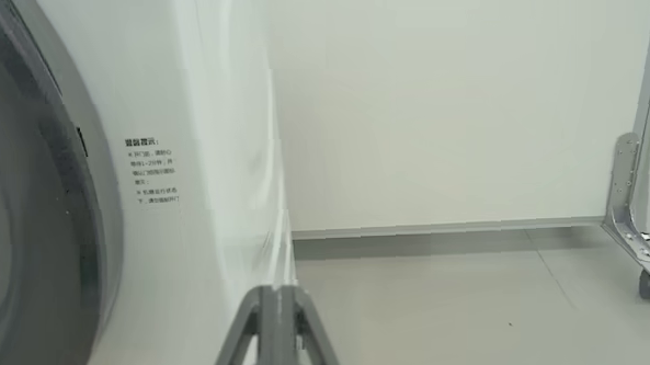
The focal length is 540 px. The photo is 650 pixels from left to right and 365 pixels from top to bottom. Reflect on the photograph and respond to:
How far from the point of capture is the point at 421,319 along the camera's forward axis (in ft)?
2.824

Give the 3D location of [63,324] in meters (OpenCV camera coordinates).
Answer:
(-0.179, 0.094, 0.337)

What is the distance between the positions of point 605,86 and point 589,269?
0.295m

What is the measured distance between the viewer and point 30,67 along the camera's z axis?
28.5 centimetres

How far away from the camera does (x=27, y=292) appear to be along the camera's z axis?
33.6cm

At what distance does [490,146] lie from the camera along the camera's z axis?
0.954 m

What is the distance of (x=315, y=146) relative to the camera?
3.121ft

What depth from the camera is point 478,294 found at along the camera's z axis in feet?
3.011

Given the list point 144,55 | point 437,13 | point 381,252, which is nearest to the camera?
point 144,55

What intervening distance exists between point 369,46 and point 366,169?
19.4 centimetres

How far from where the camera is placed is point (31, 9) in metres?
0.297

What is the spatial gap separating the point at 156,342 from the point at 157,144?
0.149m

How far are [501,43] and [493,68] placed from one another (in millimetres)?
36

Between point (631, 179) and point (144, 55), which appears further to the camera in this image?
point (631, 179)

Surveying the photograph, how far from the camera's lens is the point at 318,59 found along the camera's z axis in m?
0.908

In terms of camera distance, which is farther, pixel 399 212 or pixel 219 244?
pixel 399 212

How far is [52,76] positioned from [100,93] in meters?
0.028

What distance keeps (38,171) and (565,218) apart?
2.982 feet

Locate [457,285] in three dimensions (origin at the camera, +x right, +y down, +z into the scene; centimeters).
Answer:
(22.5, 17.8, 94.9)

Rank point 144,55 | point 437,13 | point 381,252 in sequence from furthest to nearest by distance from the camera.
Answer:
point 381,252
point 437,13
point 144,55

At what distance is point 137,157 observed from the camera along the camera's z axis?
0.324 metres

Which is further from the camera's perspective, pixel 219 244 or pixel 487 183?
pixel 487 183

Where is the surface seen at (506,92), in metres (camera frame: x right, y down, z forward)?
(0.278, -0.135, 0.929)
